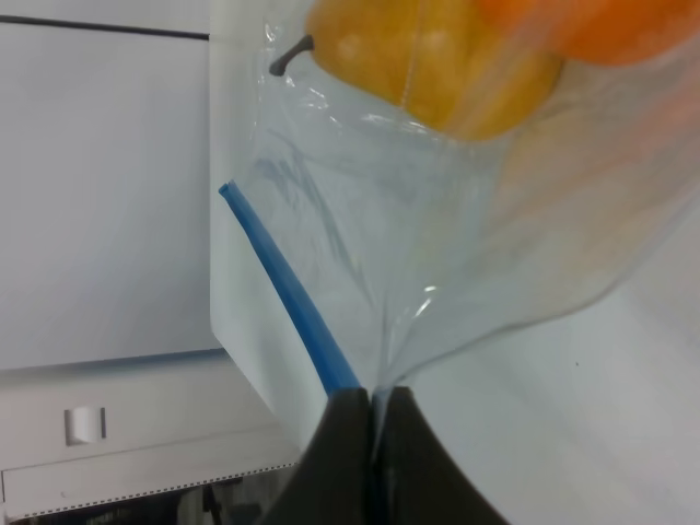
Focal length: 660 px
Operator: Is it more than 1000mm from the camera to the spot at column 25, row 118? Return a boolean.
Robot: False
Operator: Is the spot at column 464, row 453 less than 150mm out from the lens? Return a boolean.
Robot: False
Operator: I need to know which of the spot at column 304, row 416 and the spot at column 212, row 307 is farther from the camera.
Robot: spot at column 212, row 307
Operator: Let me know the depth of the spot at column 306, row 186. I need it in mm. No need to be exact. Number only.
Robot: 479
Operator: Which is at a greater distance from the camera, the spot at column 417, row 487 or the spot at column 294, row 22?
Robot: spot at column 294, row 22
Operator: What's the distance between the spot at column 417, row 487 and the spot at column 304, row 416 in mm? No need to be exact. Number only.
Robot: 441
